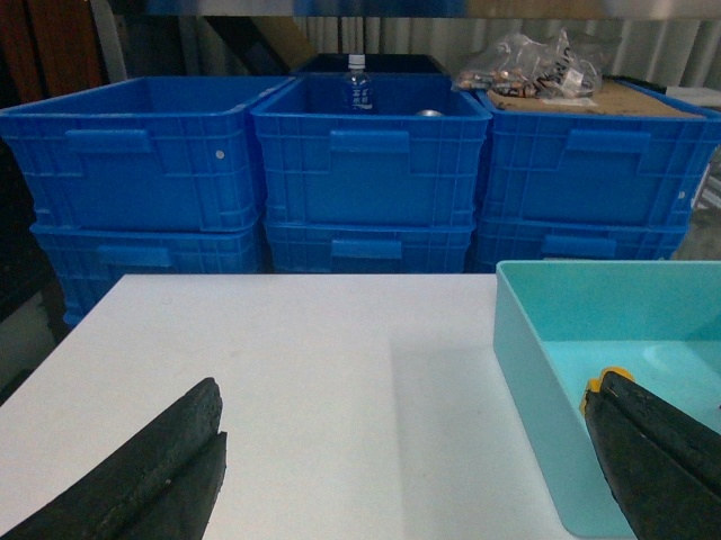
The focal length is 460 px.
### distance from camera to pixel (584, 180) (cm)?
64.7 cm

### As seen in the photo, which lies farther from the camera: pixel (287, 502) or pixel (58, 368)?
Pixel (58, 368)

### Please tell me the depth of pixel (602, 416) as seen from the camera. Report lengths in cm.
10.1 cm

